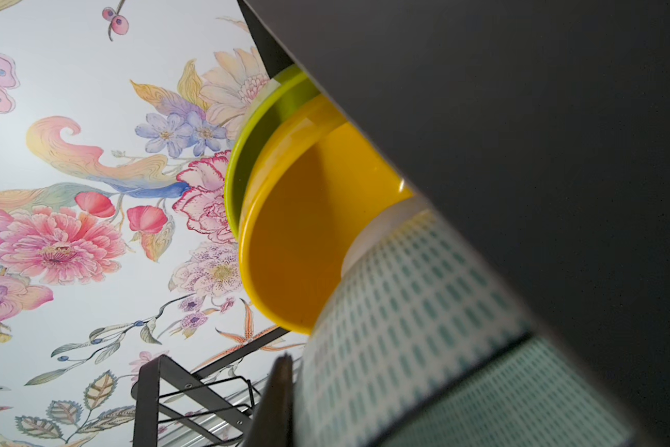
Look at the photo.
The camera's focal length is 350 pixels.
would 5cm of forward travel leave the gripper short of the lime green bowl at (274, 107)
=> Yes.
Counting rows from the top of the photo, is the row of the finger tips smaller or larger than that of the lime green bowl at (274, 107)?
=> Larger.
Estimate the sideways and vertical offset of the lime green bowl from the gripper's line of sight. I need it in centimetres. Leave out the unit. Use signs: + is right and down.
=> [-1, -5]
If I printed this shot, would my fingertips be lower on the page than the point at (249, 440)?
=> No.
